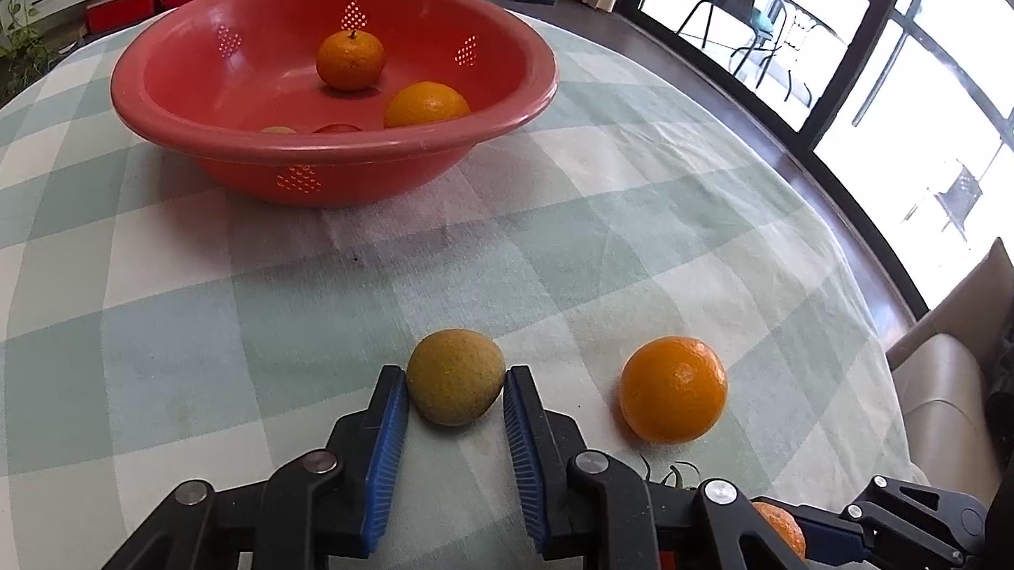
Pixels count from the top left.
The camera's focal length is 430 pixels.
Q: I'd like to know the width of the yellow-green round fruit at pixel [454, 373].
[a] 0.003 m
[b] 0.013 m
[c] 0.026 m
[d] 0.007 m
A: c
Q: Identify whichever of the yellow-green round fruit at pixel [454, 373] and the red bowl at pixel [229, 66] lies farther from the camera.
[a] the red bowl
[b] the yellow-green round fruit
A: a
